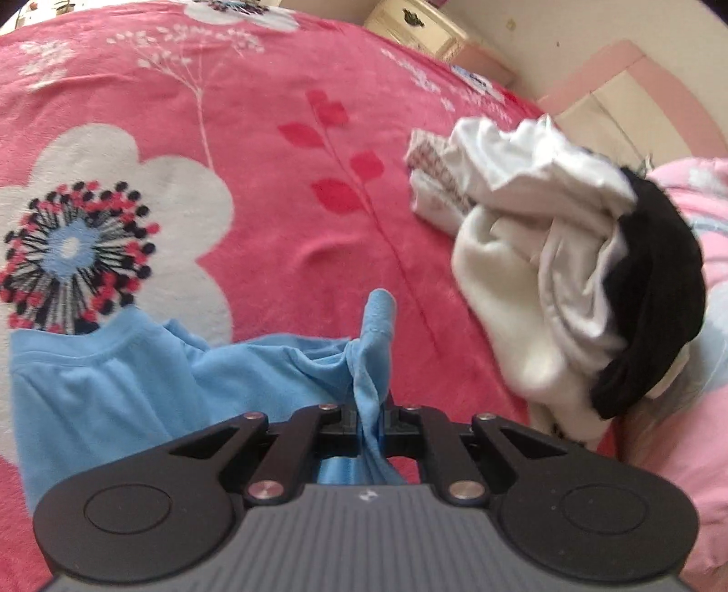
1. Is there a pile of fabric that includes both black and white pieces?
Yes
2. Range to the pink flowered blanket at pixel (281,192)?
Roughly 26 cm.
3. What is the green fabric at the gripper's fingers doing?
It's light blue, not green; it's being pinched
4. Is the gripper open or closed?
Closed
